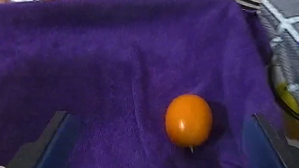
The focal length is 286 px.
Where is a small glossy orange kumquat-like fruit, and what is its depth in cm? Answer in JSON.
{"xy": [188, 120], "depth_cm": 17.6}
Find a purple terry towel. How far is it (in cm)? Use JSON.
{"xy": [109, 61], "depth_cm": 25.3}
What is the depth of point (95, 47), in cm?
26.8
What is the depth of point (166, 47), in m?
0.260
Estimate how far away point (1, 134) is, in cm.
19.4
